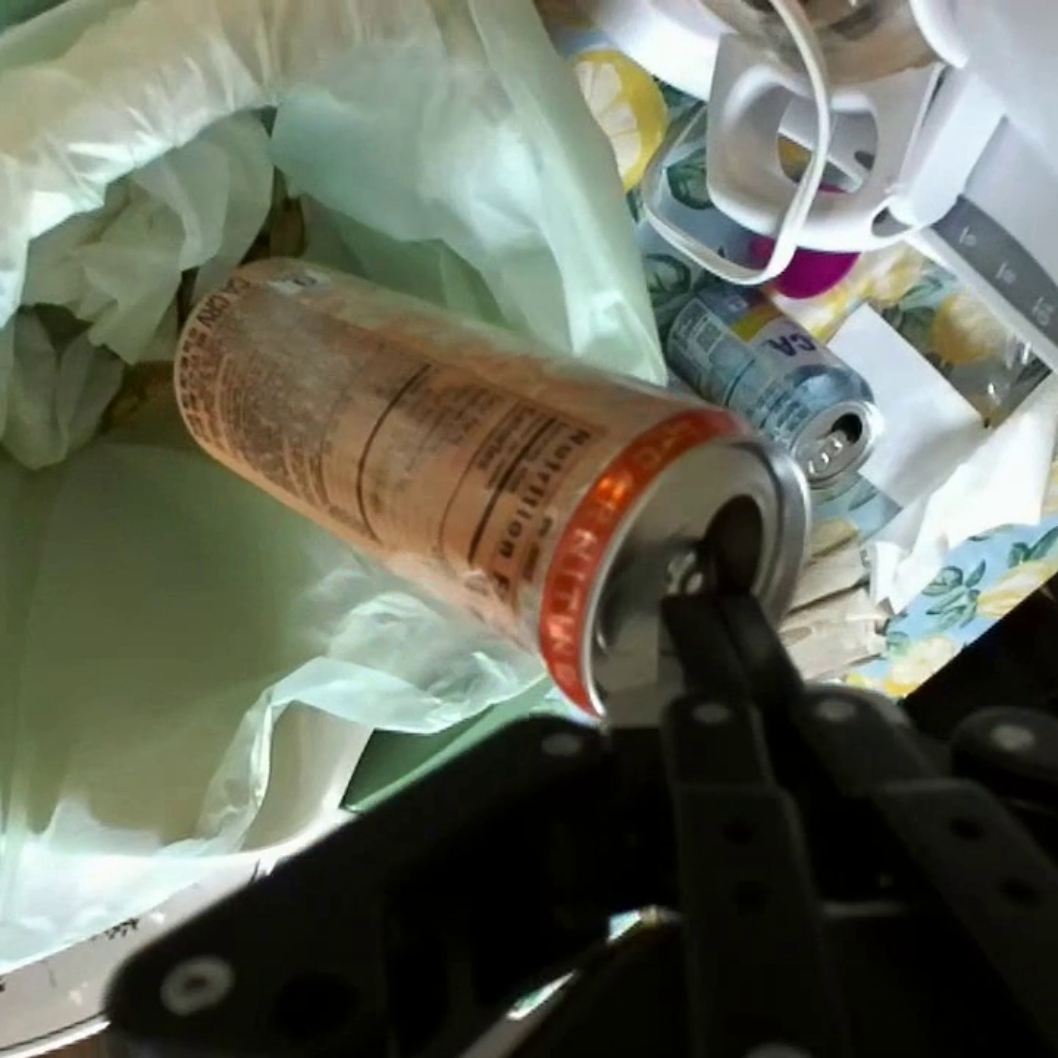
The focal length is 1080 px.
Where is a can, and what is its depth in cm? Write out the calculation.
Position in the image: (748, 357)
Edge pixels: (686, 306), (867, 458)
Apparent size = √((867 − 686)² + (458 − 306)²) = 236 px
Real size ≈ 12.3 cm
Distance = focal length × real size / apparent size = 1080 × 12.3 / 236 = 56.3 cm
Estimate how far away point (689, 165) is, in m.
0.52
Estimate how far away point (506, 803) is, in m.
0.11
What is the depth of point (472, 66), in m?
0.24
